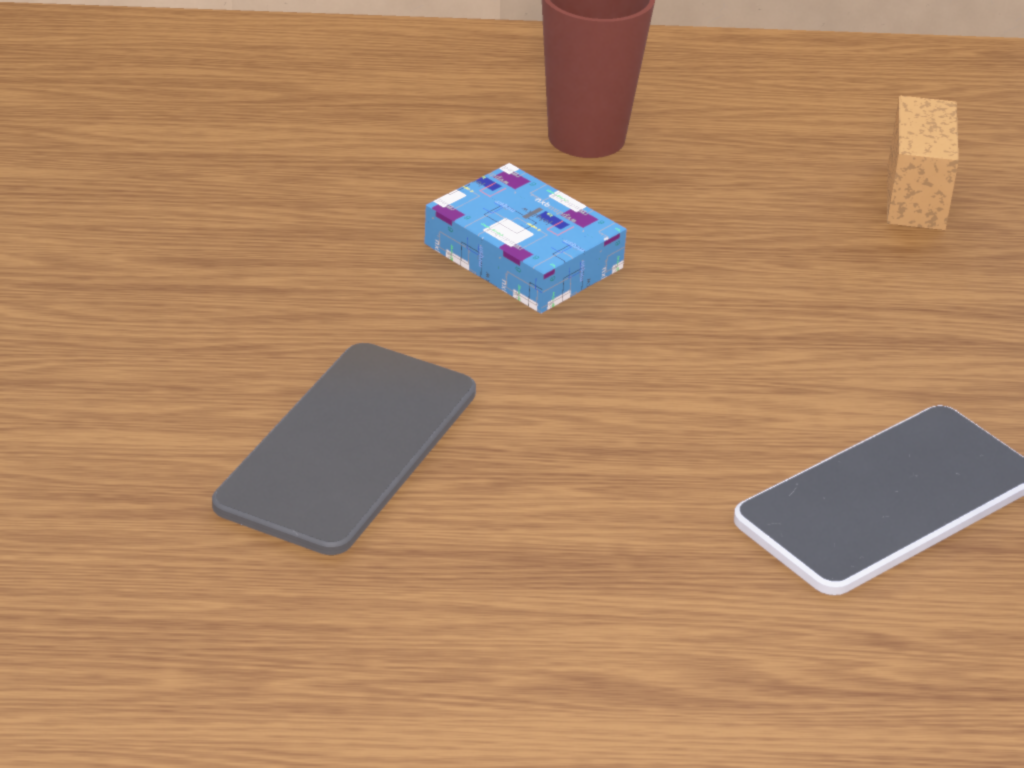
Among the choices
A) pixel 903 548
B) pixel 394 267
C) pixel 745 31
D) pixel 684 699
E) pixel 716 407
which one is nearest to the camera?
pixel 684 699

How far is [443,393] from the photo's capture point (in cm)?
125.1

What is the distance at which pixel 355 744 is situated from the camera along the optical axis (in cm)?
106.0

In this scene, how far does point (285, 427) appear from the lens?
4.008ft

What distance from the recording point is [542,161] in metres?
1.452

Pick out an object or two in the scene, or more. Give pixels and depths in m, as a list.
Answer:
- box (525,237): 1.336 m
- cup (592,71): 1.415 m

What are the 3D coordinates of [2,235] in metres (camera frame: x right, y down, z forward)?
(-0.285, -0.083, 1.360)

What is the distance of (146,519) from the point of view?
1172mm

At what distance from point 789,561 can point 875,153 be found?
39.7cm

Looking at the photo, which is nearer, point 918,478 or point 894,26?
point 918,478

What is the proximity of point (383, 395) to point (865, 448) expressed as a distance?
0.247 meters

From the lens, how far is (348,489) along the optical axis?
118.5cm

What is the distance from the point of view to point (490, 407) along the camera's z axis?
4.124ft

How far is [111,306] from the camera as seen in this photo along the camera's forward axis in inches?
51.62

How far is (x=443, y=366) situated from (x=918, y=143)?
31.9cm

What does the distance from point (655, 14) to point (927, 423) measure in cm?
50.4

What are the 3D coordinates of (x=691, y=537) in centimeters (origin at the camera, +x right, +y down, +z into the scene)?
(8.7, 7.5, 118.2)

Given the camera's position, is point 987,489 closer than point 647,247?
Yes
